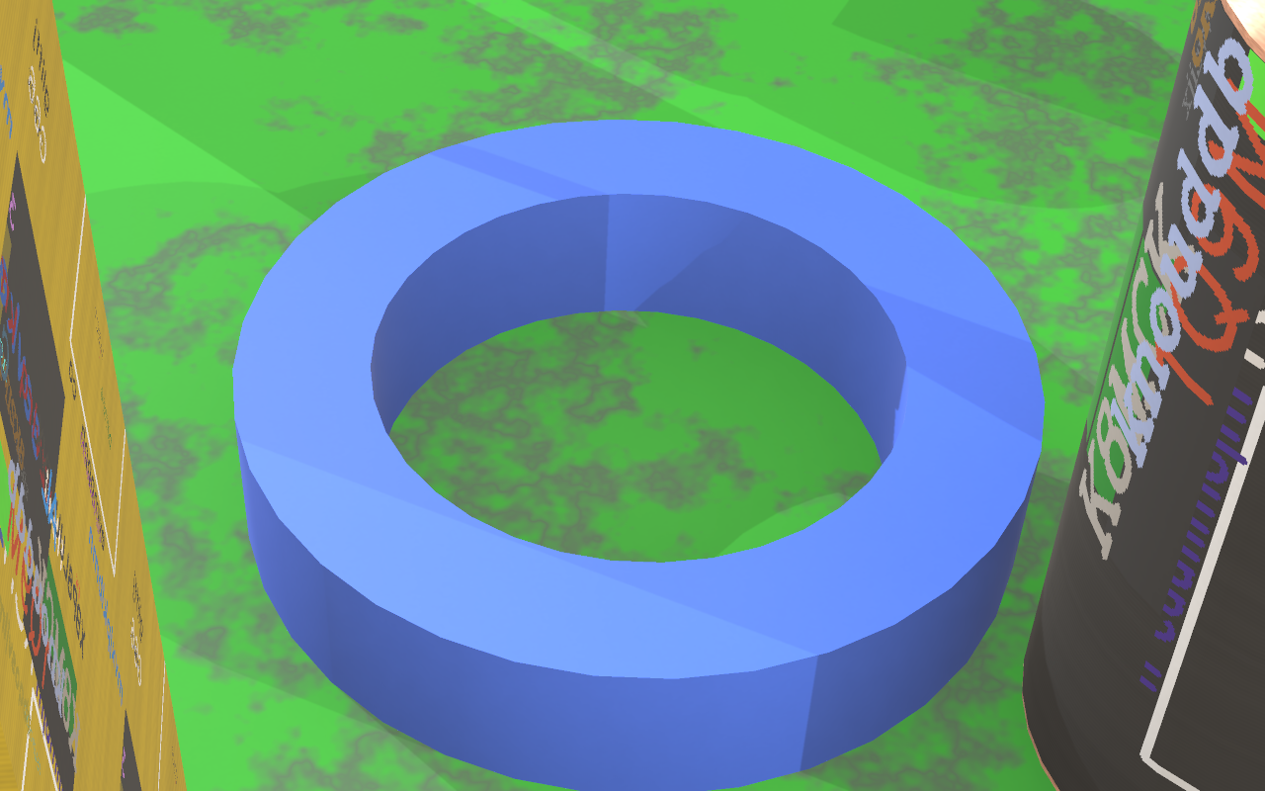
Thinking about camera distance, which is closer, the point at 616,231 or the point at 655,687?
the point at 655,687

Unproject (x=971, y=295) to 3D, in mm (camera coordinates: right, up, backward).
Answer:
(50, 15, -319)

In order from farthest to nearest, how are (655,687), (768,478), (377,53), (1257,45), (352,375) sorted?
(377,53)
(768,478)
(352,375)
(655,687)
(1257,45)

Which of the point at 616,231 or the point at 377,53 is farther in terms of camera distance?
the point at 377,53

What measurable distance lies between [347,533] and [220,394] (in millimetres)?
61

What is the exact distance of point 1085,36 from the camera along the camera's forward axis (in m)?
0.41

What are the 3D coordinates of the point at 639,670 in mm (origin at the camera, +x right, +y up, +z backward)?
(1, -34, -265)

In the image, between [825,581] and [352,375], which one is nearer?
[825,581]

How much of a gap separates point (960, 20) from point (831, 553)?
0.17 m

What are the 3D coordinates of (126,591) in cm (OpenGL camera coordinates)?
(-4.8, -1.9, -20.5)

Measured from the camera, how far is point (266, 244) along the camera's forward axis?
358 mm

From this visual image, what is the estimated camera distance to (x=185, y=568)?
306 millimetres

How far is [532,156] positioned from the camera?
1.110ft

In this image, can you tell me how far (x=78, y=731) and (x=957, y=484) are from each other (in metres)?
0.15

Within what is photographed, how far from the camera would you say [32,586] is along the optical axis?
152 mm

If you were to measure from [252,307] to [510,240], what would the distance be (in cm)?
4.3

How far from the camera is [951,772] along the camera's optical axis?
0.29 meters

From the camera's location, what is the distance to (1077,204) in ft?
1.23

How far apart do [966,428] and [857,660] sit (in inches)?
1.66

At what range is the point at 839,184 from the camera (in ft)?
1.10

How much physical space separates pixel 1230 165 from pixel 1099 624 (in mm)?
68

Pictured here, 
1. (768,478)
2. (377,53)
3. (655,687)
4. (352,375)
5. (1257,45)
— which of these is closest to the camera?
(1257,45)

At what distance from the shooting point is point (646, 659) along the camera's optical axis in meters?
0.27
